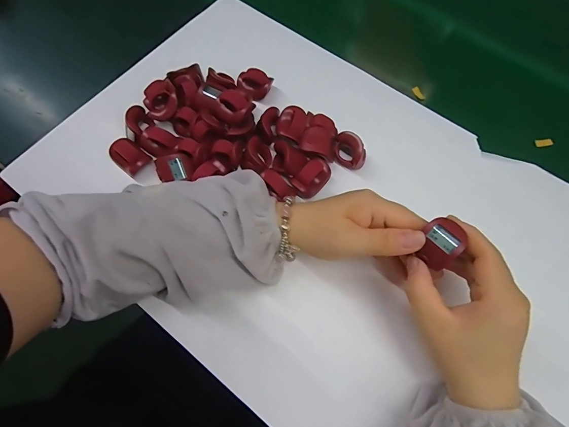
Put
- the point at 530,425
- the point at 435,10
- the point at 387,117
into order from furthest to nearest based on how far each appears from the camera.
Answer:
1. the point at 435,10
2. the point at 387,117
3. the point at 530,425

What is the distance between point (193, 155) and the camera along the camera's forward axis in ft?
1.050

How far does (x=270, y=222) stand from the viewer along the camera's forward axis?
0.263 m

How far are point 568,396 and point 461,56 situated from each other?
45.33 inches

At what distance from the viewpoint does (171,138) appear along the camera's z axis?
13.33 inches

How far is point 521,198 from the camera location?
2.376 feet

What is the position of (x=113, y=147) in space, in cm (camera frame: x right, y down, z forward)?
(-17.9, -6.9, 33.0)

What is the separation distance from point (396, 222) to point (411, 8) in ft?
4.276

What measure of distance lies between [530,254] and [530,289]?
7.8 centimetres

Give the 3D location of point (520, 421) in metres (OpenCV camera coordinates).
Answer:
(0.154, 0.135, 0.206)

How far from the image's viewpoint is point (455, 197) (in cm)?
81.4

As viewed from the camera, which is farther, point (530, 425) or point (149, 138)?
point (149, 138)

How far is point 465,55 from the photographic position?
1203 millimetres

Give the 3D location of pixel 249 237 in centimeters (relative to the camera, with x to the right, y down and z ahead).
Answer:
(-2.8, 1.9, 25.0)

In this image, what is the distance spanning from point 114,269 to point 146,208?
2.07 inches

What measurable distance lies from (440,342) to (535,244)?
64.3 centimetres

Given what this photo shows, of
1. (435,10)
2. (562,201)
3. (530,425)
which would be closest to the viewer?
(530,425)

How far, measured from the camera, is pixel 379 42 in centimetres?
136.0

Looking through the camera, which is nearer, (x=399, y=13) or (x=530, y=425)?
(x=530, y=425)

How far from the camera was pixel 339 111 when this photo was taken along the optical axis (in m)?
0.837

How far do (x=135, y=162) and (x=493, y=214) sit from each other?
79.3cm

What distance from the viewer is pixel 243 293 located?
289 millimetres

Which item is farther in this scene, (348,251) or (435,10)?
(435,10)
